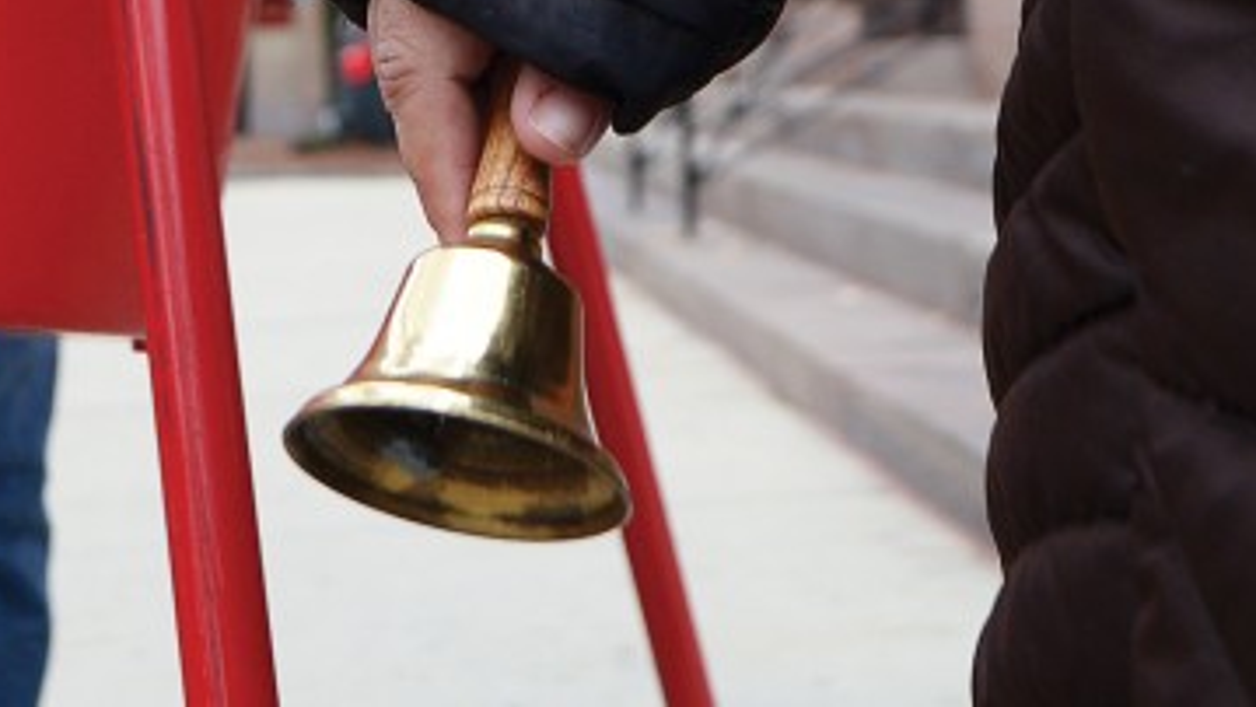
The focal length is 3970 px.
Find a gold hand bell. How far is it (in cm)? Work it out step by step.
Location: (474, 379)
Edge pixels: (456, 530), (512, 64)
Apparent size = sqrt((512 - 456)^2 + (530 - 64)^2) = 469 px
Physical size: about 12.0 cm
Depth = focal length * physical size / apparent size = 3970 * 12.0 / 469 = 101.6 cm
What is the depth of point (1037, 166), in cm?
103.1
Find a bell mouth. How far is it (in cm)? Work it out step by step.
Location: (456, 460)
Edge pixels: (292, 421), (631, 505)
Apparent size = sqrt((631 - 292)^2 + (505 - 421)^2) = 349 px
Physical size: about 9.3 cm
Depth = focal length * physical size / apparent size = 3970 * 9.3 / 349 = 105.8 cm
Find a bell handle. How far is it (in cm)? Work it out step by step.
Location: (509, 176)
Edge pixels: (502, 61), (512, 239)
Apparent size = sqrt((512 - 502)^2 + (239 - 61)^2) = 178 px
Physical size: about 4.6 cm
Depth = focal length * physical size / apparent size = 3970 * 4.6 / 178 = 102.6 cm
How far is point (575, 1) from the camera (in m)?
1.011
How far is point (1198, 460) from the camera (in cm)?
93.2
